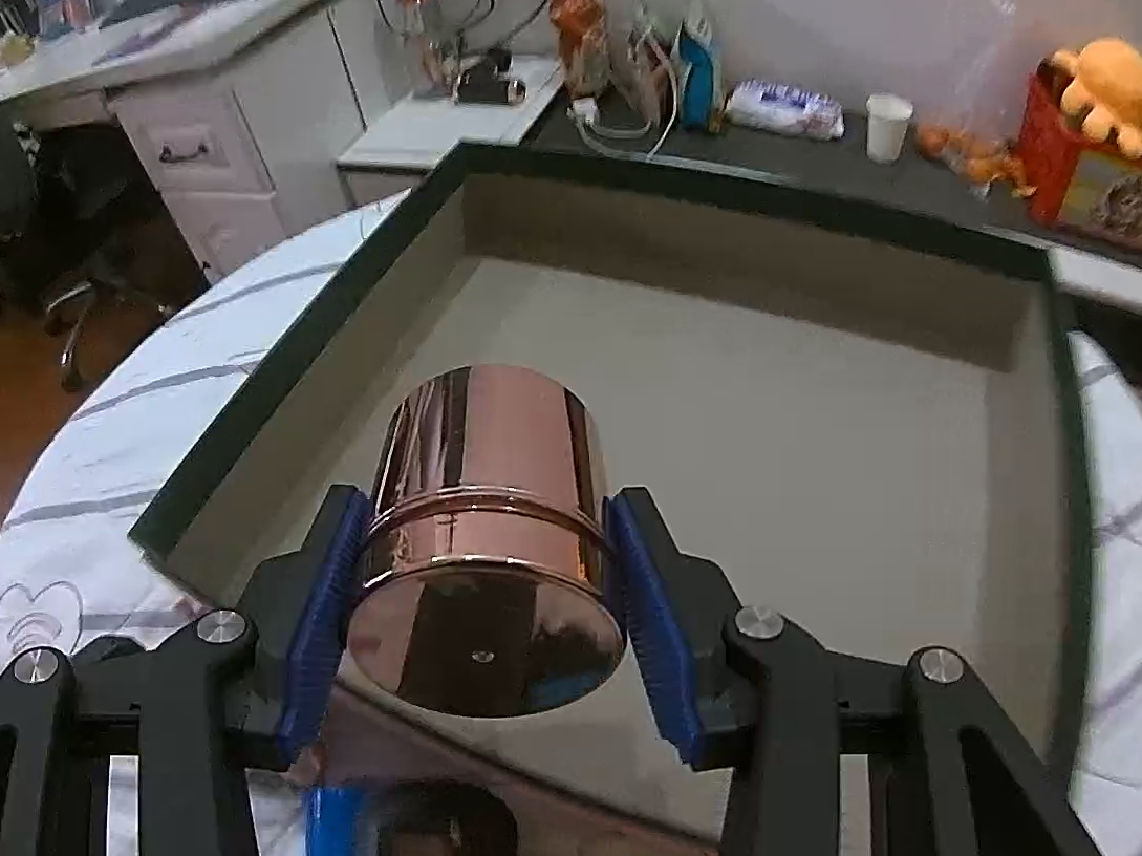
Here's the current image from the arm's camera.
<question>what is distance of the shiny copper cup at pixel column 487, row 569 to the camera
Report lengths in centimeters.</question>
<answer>8.8 centimeters.</answer>
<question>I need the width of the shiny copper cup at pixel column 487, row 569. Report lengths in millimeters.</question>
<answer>39 millimeters.</answer>
